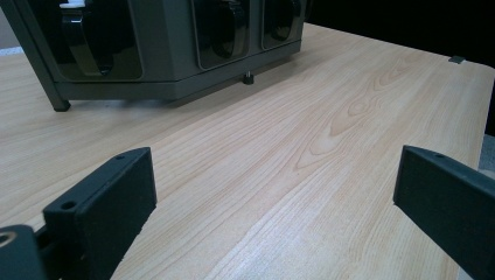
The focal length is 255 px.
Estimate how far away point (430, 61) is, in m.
0.583
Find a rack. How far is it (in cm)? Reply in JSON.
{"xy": [168, 63], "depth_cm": 27.1}
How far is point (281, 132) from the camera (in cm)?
29.5
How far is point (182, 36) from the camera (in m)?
0.267
